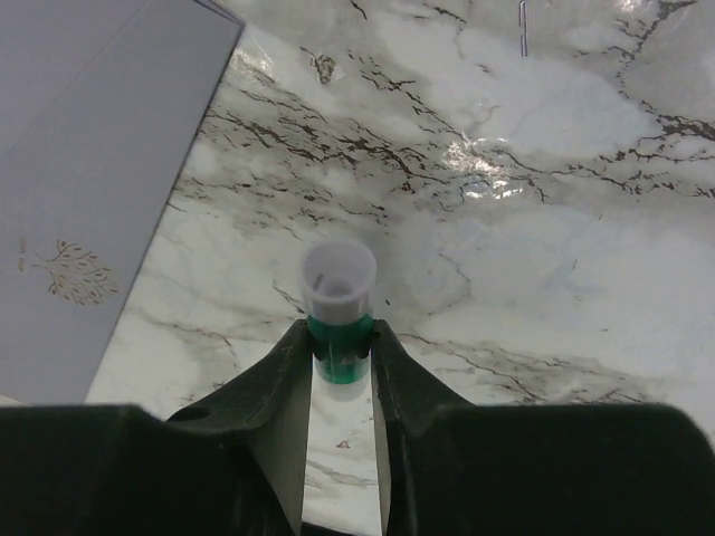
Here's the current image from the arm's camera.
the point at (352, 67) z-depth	110 millimetres
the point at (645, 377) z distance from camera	178 millimetres
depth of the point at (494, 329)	166 millimetres
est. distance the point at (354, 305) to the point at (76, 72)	95 millimetres
